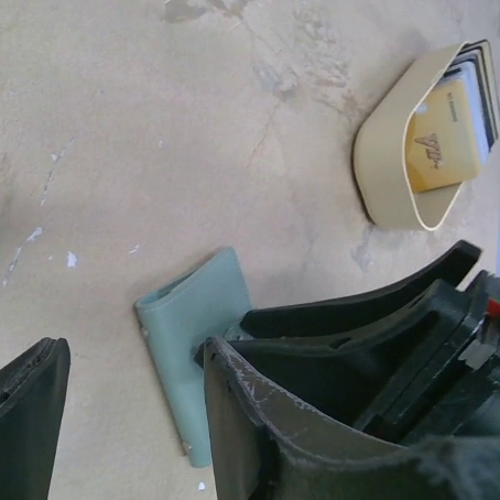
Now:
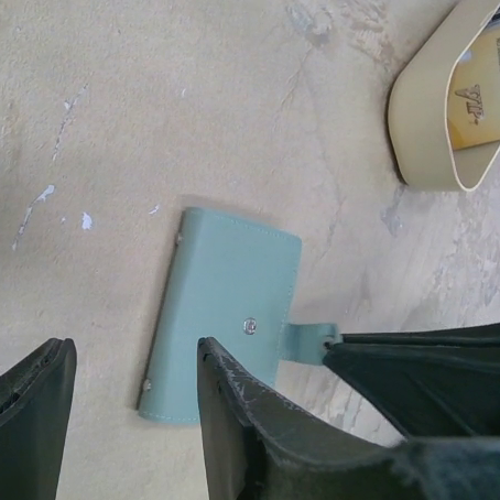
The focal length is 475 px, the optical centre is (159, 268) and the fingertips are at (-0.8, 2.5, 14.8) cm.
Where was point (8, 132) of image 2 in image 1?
[1, 181]
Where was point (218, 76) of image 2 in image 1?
[192, 129]
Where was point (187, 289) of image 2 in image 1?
[165, 322]
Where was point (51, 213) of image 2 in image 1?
[39, 252]
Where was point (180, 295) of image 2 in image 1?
[158, 328]
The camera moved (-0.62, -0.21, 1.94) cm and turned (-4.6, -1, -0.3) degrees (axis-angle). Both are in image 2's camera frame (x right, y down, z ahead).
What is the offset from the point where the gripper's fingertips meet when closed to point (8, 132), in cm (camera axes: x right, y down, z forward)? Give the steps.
Same point in image 1: (1, 181)
Lens distortion: small
With the camera's turn undone = (1, 181) rotated by (4.6, 1, 0.3) degrees = (8, 141)
Disparity in y = 141 - 132 = 9 px, too small to triangulate
Estimated depth: about 17.8 cm
Right of the camera = (x - centre x) * depth / focal length = (8 - 159) * 17.8 / 475 = -5.7 cm
Down from the camera = (y - centre y) * depth / focal length = (132 - 268) * 17.8 / 475 = -5.1 cm
From the fingertips = (right, down, depth) - fingertips = (-5.7, -5.1, 17.8) - (-0.8, 2.5, 14.8) = (-4.9, -7.6, 3.0) cm
Between the fingers? no
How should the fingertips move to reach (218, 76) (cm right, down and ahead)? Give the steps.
Same point in image 1: (192, 129)
Lens distortion: small
With the camera's turn undone = (192, 129) rotated by (4.6, 1, 0.3) degrees = (202, 86)
Disparity in x = 202 - 218 = -16 px
Pixels from centre = 202 - 159 = 43 px
Depth = (focal length * move right - pixels from centre * move ahead) / disparity = (475 * (-0.62) - 43 * 1.94) / (-16) = (-294.5 - 83.42) / (-16) = -377.92 / (-16) = 23.6 cm
Right of the camera = (x - centre x) * depth / focal length = (218 - 159) * 23.6 / 475 = 2.9 cm
Down from the camera = (y - centre y) * depth / focal length = (76 - 268) * 23.6 / 475 = -9.5 cm
From the fingertips = (right, down, depth) - fingertips = (2.9, -9.5, 23.6) - (-0.8, 2.5, 14.8) = (3.7, -12.0, 8.8) cm
Between the fingers? no
